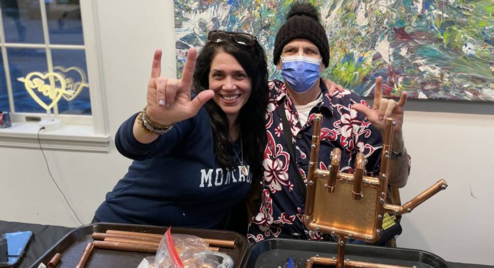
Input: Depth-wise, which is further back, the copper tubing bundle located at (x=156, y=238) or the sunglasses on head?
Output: sunglasses on head
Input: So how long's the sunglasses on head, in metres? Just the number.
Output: 0.14
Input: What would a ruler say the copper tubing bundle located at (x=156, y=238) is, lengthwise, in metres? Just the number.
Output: 0.34
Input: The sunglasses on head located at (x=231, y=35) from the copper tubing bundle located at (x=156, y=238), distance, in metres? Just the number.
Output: 0.61
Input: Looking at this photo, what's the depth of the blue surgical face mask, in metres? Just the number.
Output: 1.51
